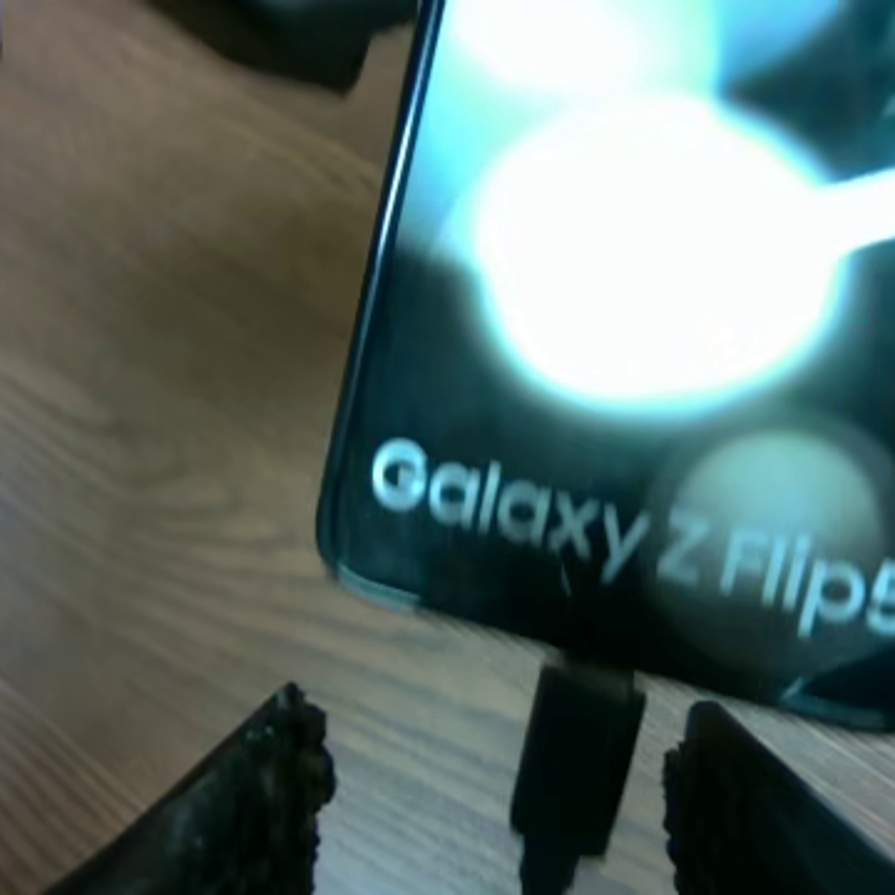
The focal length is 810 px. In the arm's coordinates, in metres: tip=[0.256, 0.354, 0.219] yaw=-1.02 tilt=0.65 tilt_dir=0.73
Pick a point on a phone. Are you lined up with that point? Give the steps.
Phone: at (732, 197)
Where the gripper would land, going straight down: (591, 653)
Error right in the picture ≈ 0.025 m
Error up in the picture ≈ 0.056 m
Picture right, in the arm's axes = (cos(yaw), sin(yaw)) = (cos(-1.02), sin(-1.02)) = (0.523, -0.852)
Picture up, in the arm's axes = (-sin(yaw), cos(yaw)) = (0.852, 0.523)
Move = error right · picture right + error up · picture up = 0.025 · (0.523, -0.852) + 0.056 · (0.852, 0.523) = (0.061, 0.008) m
New position = tip + move = (0.256, 0.354) + (0.061, 0.008) = (0.317, 0.362) m
Distance to move = √(0.061² + 0.008²) = 0.062 m
Lined up (within 0.02 m)? 0.062 ≥ 0.02, so no
